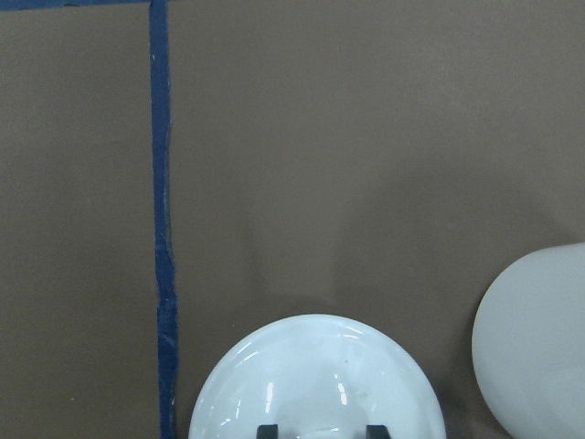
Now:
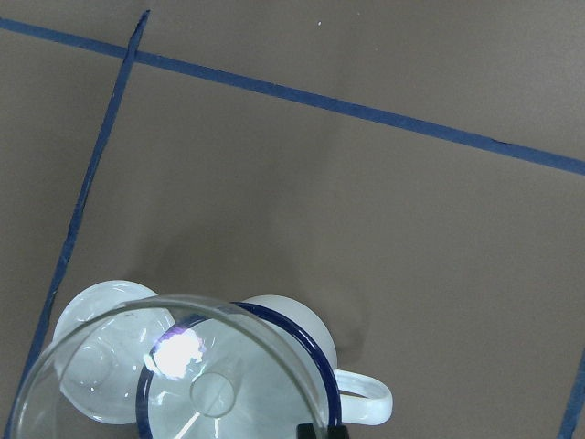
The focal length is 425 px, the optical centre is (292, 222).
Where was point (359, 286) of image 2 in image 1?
out of view
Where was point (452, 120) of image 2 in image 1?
out of view
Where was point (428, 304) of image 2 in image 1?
out of view
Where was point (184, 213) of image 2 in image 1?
[342, 188]
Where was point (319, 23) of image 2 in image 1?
out of view
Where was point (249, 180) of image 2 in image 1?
[417, 107]
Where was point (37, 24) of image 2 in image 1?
out of view
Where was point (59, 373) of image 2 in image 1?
out of view
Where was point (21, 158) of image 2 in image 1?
[24, 205]
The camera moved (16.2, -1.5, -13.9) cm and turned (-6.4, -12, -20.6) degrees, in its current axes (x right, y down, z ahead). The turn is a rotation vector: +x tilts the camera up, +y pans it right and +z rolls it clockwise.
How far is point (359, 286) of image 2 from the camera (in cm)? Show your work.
In image 1: out of view, so can't triangulate
Estimated depth ≈ 31.4 cm
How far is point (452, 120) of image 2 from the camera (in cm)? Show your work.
In image 1: out of view, so can't triangulate
Estimated depth ≈ 31.1 cm
